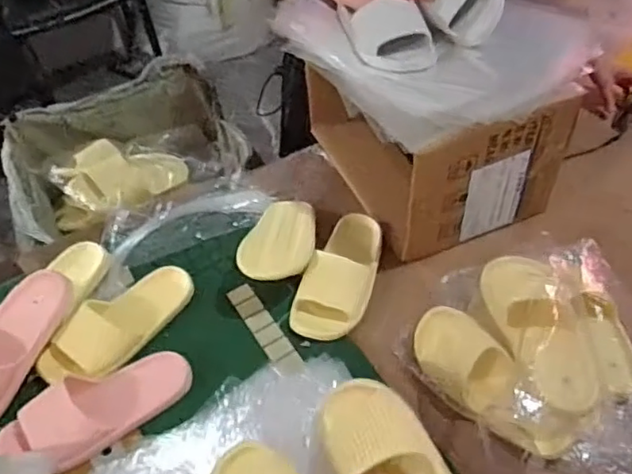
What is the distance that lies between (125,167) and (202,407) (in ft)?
1.81

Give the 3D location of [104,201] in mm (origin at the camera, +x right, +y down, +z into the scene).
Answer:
(-393, -64, 1144)

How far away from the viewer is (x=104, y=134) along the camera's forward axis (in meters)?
1.25

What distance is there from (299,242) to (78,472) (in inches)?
16.98

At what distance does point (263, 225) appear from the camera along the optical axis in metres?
0.96

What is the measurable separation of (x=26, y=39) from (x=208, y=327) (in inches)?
59.82

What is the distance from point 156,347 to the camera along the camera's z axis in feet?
2.84

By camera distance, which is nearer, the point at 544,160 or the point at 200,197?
the point at 544,160

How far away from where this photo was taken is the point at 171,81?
135.3 cm

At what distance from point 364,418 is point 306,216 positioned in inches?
15.36

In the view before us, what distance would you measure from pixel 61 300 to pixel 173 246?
0.20 meters

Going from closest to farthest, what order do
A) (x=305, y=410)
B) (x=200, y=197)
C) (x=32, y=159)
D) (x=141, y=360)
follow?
1. (x=305, y=410)
2. (x=141, y=360)
3. (x=200, y=197)
4. (x=32, y=159)

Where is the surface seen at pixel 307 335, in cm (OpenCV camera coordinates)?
(-1.2, 14.5, 87.2)

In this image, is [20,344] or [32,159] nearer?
[20,344]

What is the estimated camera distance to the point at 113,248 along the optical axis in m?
0.99

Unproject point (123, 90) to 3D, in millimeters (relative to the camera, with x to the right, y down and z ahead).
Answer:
(-410, -308, 1328)

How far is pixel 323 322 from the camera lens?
2.850ft

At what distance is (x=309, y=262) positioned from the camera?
0.90 m

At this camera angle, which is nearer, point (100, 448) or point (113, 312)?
point (100, 448)

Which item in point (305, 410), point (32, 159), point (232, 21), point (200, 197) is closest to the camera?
point (305, 410)

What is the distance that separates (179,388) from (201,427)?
0.253 ft

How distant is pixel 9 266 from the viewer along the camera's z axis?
102.4 centimetres

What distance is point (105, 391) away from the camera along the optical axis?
79.9 cm
